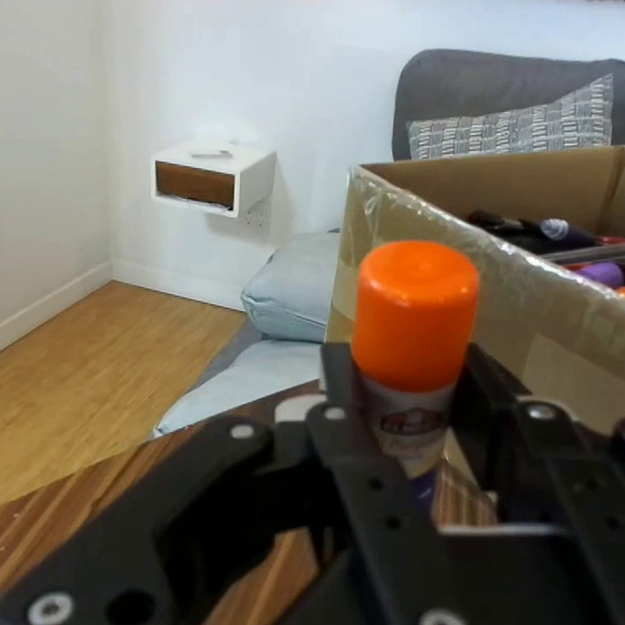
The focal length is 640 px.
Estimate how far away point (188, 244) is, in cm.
261.8
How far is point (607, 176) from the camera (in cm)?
41.4
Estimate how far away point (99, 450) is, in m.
1.776
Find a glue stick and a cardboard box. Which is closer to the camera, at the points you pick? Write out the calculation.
Glue stick: at (418, 279), depth ~ 14.0 cm
Cardboard box: at (604, 354), depth ~ 20.4 cm
Comparison: 14.0 < 20.4
Closer to the camera: glue stick
